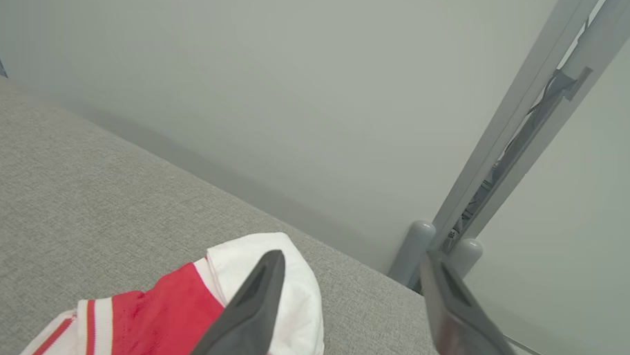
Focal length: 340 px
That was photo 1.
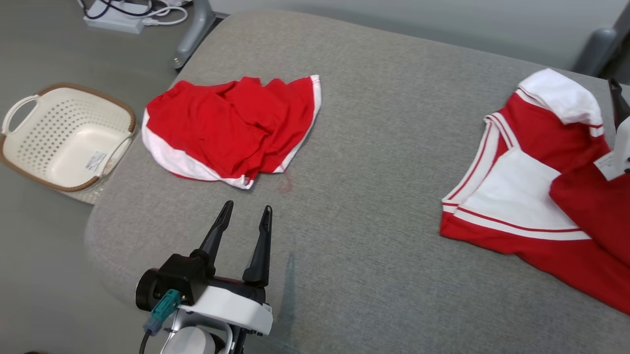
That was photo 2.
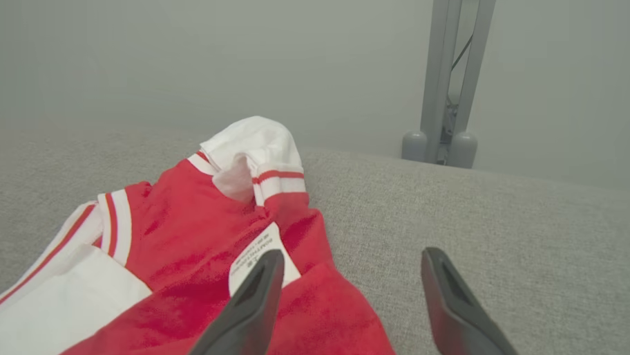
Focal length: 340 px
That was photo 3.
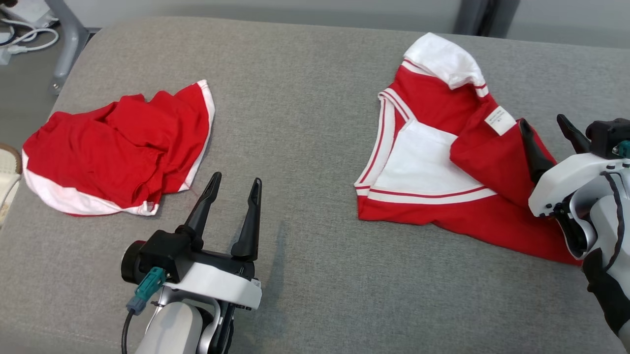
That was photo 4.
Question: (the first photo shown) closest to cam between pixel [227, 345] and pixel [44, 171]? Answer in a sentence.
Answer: Pixel [227, 345] is closer to the camera.

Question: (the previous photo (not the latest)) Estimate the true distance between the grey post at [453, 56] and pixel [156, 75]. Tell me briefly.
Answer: approx 0.476 m

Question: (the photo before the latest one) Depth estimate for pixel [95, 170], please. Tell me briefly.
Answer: Depth: 0.280 m.

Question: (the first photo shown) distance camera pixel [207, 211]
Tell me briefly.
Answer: Looks like 0.270 m.

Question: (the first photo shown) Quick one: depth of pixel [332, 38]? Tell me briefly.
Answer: 0.420 m, roughly.

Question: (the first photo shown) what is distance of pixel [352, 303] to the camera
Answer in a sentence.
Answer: It's 0.219 m away.

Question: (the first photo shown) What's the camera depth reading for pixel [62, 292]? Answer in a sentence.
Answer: It's roughly 0.191 m from the lens.

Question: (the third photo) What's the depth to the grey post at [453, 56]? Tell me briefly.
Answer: Roughly 0.463 m.

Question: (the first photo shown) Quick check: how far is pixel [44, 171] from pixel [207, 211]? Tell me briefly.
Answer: Around 0.123 m.

